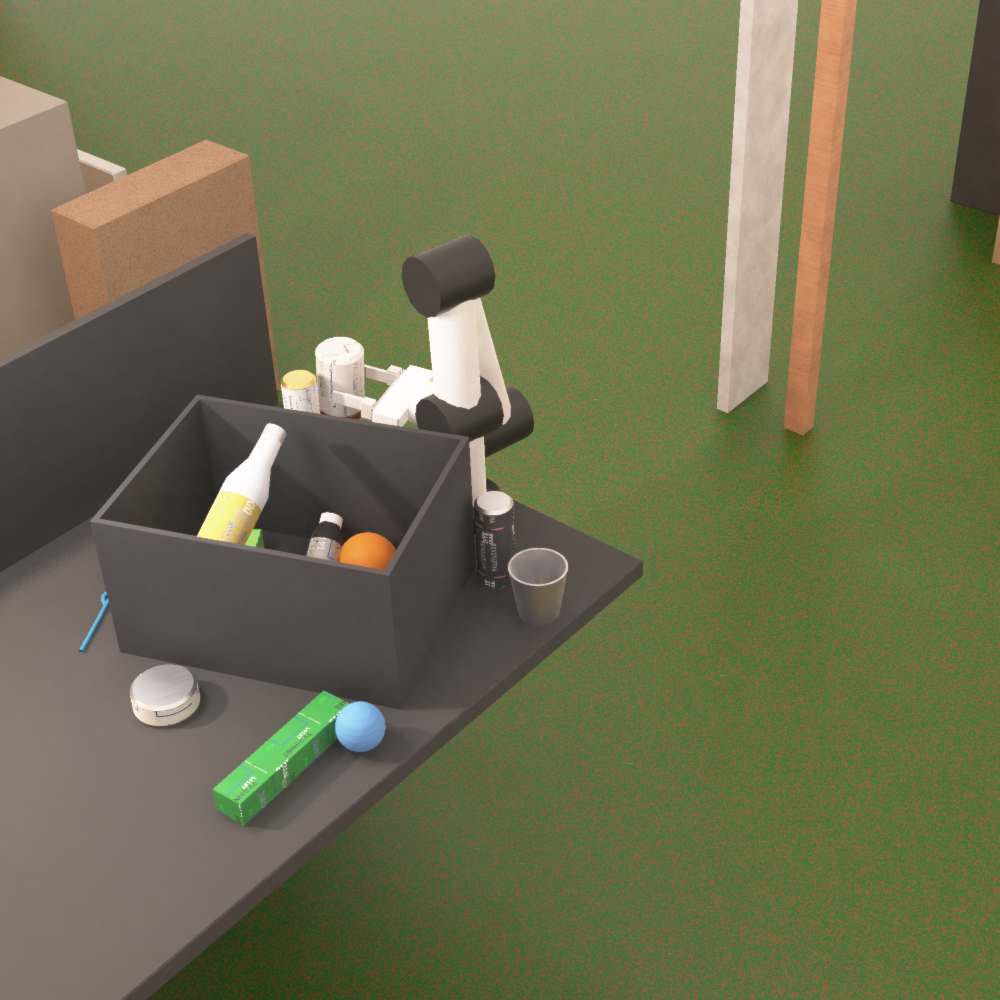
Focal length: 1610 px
Measured from the camera, the bottle at column 244, row 492 is 2.08 meters away.
The cup at column 538, row 584 appears at a camera distance of 2.11 meters.
From the viewpoint of this photo, the box at column 279, row 760 is 1.92 meters away.
The point at column 163, row 707 lies at roughly 2.01 meters from the camera.
From the viewpoint of this photo, the jar at column 339, row 374 is 2.44 meters away.
The range from the camera to the point at column 297, row 638 is 2.02 meters.
Ranking the point at column 365, row 979 and the point at column 351, row 67 by depth, the farther comes out as the point at column 351, row 67.
The point at column 821, row 717 appears at a camera distance of 2.94 meters.
